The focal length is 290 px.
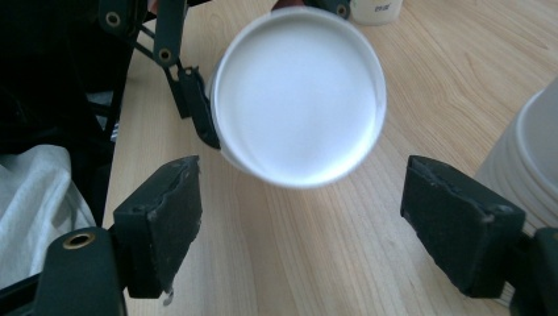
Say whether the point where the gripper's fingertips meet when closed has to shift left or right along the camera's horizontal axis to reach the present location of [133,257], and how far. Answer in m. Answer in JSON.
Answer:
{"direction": "left", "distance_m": 0.042}

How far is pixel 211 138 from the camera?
0.436 feet

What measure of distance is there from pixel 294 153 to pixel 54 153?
0.878 ft

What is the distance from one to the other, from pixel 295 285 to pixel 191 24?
1.235ft

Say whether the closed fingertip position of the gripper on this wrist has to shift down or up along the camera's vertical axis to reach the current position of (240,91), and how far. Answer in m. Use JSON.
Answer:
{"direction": "up", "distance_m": 0.033}

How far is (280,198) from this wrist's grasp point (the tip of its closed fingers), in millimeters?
106

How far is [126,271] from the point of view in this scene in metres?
0.066

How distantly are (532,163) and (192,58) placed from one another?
34.4 cm

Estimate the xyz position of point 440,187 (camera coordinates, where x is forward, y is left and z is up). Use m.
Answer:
(0.077, -0.043, -0.008)

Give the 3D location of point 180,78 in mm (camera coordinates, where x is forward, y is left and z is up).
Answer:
(125, 43, 35)

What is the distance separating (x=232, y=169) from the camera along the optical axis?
9.45 inches

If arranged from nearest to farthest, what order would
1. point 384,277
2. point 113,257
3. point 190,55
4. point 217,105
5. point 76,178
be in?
point 113,257 → point 217,105 → point 384,277 → point 76,178 → point 190,55

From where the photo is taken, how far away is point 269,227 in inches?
8.00

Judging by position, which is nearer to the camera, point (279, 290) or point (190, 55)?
point (279, 290)

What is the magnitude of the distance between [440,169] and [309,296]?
0.401ft

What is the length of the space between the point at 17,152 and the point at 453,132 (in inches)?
16.86

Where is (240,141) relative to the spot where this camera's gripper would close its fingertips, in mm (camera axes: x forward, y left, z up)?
(4, 24, 13)

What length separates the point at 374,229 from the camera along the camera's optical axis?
0.188 meters

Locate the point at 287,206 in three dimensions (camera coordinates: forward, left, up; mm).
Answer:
(210, -7, -35)

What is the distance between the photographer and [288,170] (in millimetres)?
119

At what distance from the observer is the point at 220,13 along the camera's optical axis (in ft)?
1.335

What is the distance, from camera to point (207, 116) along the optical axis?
5.07 inches

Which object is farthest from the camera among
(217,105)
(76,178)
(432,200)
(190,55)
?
(190,55)

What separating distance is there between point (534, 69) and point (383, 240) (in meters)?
0.205

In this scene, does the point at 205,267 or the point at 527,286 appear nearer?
the point at 527,286

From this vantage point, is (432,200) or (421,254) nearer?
(432,200)

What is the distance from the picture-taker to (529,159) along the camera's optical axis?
9.7 cm
